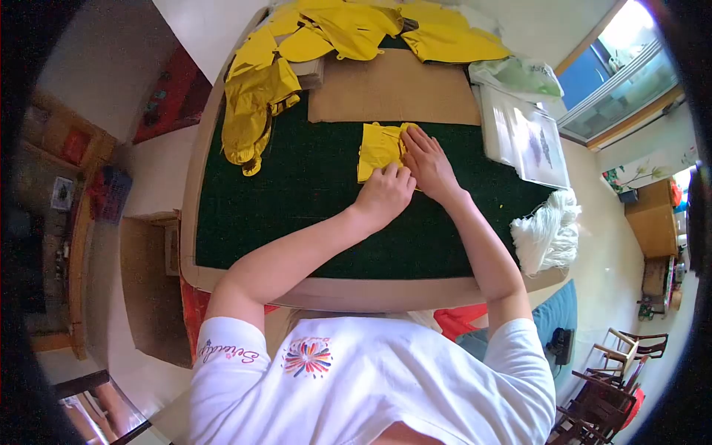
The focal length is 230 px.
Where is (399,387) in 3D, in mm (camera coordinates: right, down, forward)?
(47, 189, 203)

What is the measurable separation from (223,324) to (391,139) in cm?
40.9

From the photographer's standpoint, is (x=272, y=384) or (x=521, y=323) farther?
(x=521, y=323)

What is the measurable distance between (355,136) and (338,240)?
0.221m

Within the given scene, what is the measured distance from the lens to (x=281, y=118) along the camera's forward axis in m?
0.434

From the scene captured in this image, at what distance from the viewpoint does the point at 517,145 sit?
0.400 meters

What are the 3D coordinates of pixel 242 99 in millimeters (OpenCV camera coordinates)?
(-248, -258, 393)

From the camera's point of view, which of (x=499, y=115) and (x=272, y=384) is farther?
(x=499, y=115)

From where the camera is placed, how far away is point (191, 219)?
1.253ft

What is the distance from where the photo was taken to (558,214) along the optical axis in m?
0.359

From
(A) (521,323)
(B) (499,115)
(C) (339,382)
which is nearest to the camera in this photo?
(C) (339,382)

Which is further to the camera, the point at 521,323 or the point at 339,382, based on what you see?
the point at 521,323

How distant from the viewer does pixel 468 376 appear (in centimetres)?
19.8

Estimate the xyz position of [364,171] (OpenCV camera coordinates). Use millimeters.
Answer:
(11, -86, 400)

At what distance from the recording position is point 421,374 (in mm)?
218

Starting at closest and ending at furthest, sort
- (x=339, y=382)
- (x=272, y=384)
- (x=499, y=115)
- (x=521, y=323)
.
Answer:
(x=272, y=384) → (x=339, y=382) → (x=521, y=323) → (x=499, y=115)

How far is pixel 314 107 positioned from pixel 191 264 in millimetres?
416

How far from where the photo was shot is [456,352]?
0.829 ft

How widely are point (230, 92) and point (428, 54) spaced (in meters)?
0.483

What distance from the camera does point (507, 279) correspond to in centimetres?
29.4

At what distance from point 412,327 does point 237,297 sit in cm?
25.6

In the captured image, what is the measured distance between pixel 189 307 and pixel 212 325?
0.904 ft

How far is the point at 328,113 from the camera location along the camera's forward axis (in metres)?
0.420
